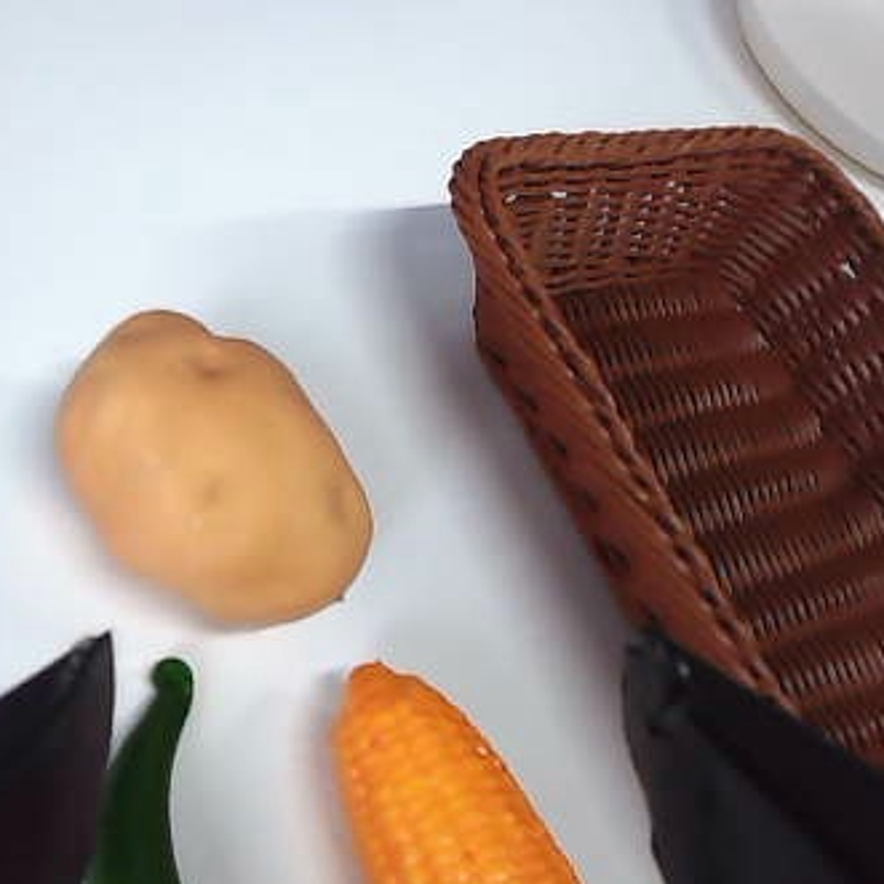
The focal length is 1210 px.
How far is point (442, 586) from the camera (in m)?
0.380
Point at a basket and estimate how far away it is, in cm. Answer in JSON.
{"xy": [730, 367], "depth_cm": 45.6}
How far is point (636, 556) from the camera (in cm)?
34.6
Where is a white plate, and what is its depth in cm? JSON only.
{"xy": [866, 52], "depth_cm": 69.6}
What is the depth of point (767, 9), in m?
0.667
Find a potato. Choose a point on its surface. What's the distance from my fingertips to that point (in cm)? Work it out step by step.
Where the fingertips would meet: at (371, 674), depth: about 13.3 cm
Potato: at (201, 460), depth: about 29.9 cm
Forward = object depth - fingertip depth = 29.9 - 13.3 = 16.6 cm
Right of the fingertips: about -4.2 cm
Down from the fingertips: about -1.9 cm
Straight-line distance = sqrt(forward^2 + right^2 + down^2) = sqrt(16.6^2 + (-4.2)^2 + (-1.9)^2) = 17.2 cm
